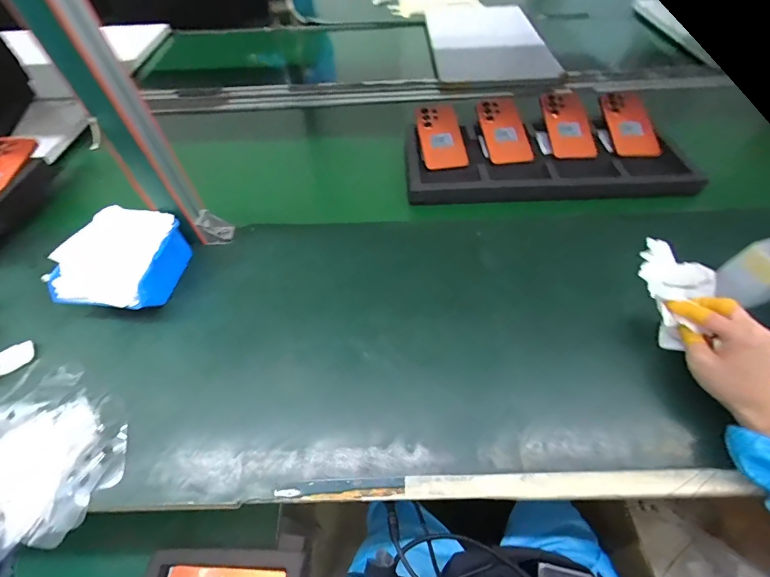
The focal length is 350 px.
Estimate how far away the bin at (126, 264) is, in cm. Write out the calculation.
Edge pixels: (48, 257), (191, 257)
Physical size ≈ 19.7 cm
Size in pixels = 191 - 48 = 143 px
Depth = focal length × physical size / size in pixels = 350 × 19.7 / 143 = 48.2 cm
